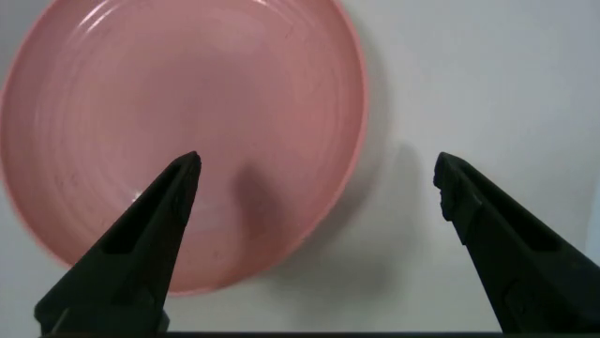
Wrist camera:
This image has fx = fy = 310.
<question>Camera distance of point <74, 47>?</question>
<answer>15.9 centimetres</answer>
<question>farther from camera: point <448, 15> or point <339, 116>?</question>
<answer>point <448, 15></answer>
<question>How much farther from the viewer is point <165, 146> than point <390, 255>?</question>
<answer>2.8 centimetres</answer>
